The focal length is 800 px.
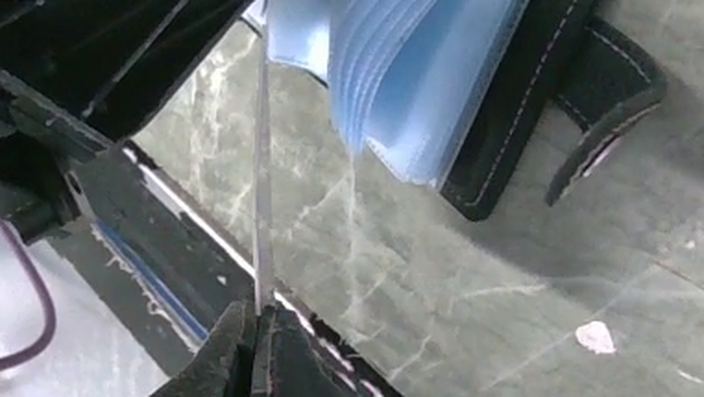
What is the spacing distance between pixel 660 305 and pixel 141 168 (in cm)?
23.9

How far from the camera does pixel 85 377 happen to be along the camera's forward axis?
522 millimetres

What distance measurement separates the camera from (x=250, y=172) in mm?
288

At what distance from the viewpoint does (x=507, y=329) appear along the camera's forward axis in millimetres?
218

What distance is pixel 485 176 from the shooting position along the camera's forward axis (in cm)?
19.8

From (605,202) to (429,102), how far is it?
46mm

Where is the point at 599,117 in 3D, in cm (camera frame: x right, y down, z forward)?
(5.2, -1.7, 17.3)

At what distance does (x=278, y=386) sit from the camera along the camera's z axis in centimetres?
9.6

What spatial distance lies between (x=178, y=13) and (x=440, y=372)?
13.2cm

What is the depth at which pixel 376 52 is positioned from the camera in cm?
18.8

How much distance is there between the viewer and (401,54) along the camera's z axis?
0.189 m

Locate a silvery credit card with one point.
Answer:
(263,211)

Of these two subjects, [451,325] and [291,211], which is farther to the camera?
[291,211]

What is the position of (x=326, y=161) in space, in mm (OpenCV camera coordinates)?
(-9, -12, 252)

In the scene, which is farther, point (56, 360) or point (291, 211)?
point (56, 360)

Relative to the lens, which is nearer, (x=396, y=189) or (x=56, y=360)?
(x=396, y=189)

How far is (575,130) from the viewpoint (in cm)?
18.2

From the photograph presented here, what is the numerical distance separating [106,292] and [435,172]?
0.921 feet
